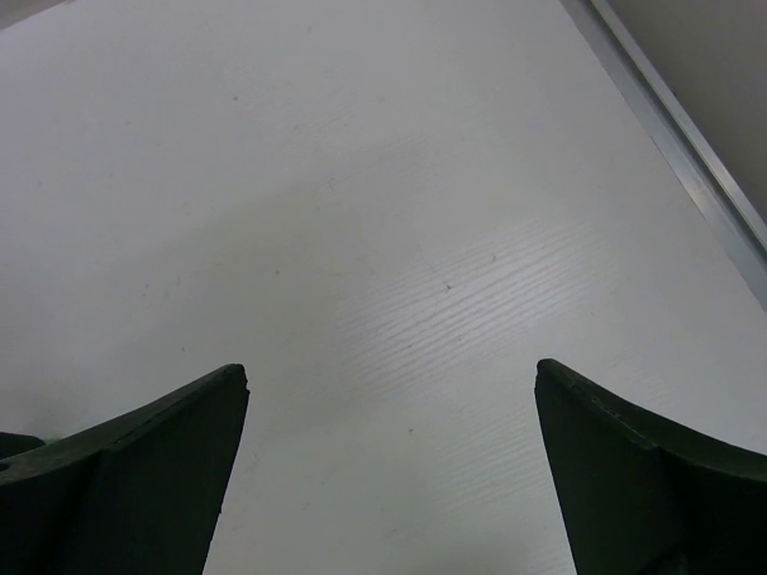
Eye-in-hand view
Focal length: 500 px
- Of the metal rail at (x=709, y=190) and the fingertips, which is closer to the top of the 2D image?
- The metal rail at (x=709, y=190) is closer to the top edge than the fingertips.
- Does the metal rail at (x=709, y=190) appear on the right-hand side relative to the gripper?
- yes
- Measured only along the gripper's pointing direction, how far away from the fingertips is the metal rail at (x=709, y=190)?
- 20.8 centimetres or so.
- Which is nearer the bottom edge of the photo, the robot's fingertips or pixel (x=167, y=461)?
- Pixel (x=167, y=461) is closer to the bottom edge than the robot's fingertips.
